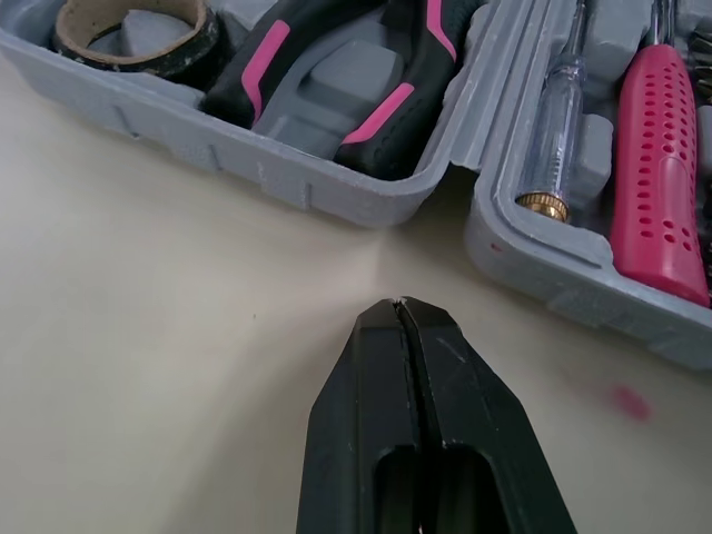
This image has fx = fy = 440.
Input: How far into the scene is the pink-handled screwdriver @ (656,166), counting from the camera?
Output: Close to 4.5 inches.
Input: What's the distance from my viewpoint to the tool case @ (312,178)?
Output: It's roughly 3.7 inches from the lens.
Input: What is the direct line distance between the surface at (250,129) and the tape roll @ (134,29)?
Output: About 1.9 inches.
